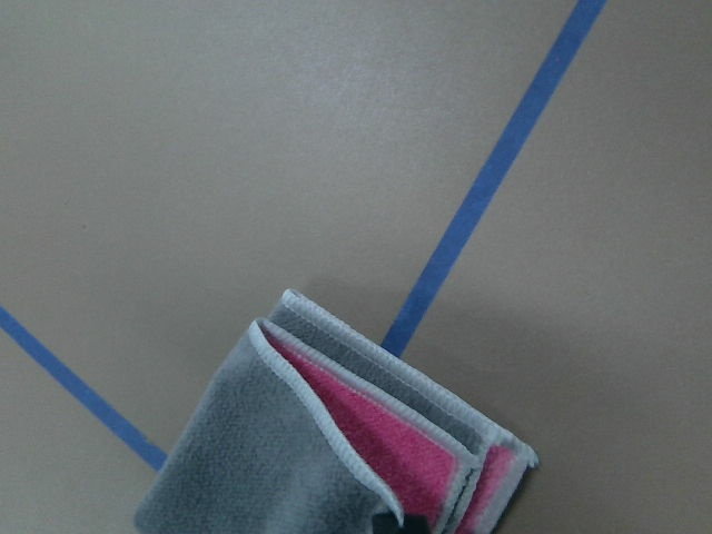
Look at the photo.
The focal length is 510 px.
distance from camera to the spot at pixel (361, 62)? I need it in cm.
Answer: 24.2
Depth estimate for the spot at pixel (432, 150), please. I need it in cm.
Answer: 22.5
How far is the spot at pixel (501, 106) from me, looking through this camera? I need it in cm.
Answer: 21.7
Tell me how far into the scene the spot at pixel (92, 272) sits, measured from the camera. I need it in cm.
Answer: 28.5
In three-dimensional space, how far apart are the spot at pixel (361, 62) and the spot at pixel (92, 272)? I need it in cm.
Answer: 18.4
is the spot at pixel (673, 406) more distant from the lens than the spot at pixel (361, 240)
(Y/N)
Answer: N
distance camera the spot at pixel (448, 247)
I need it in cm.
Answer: 21.8
